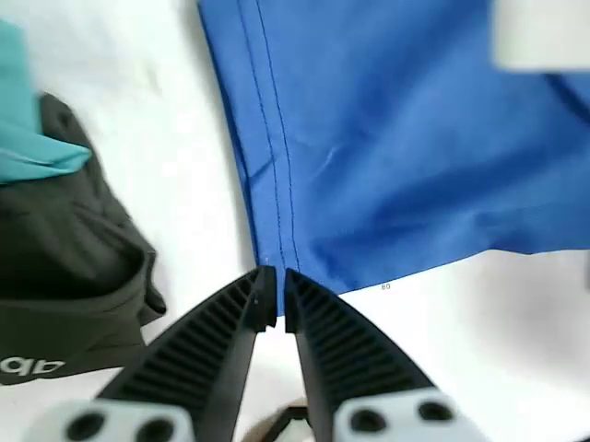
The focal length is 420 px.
Operator: depth from camera for the surface at 279,364
Robot: Approx. 10.3in.
Operator: Identify the one closer to the camera: the surface at 571,380 or the surface at 394,112.
Robot: The surface at 394,112.
Operator: Measure how much further back the surface at 115,224 is relative to the surface at 100,15.
Robot: Approx. 1.1in.
